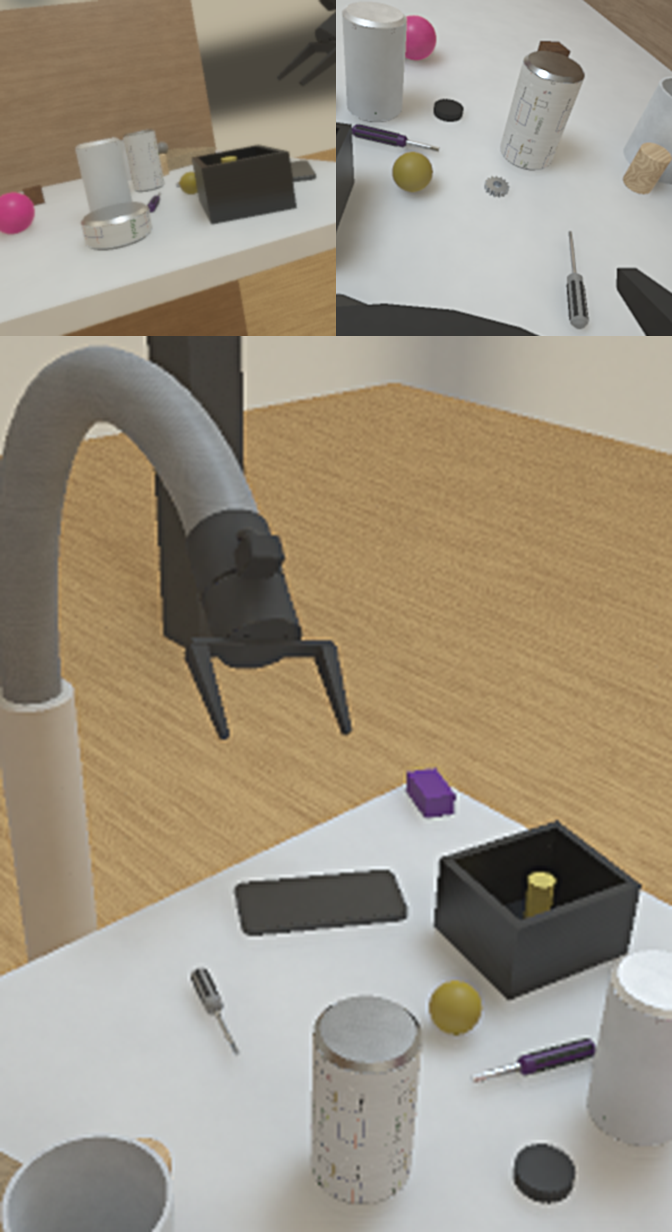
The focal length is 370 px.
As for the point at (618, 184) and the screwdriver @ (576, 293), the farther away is the point at (618, 184).
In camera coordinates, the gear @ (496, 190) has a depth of 38.8 cm.
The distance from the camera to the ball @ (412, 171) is 34.4 cm.
